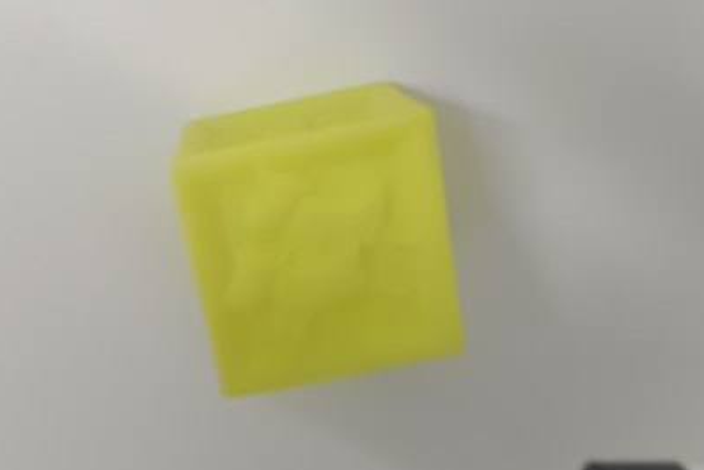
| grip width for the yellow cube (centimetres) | 5.2 |
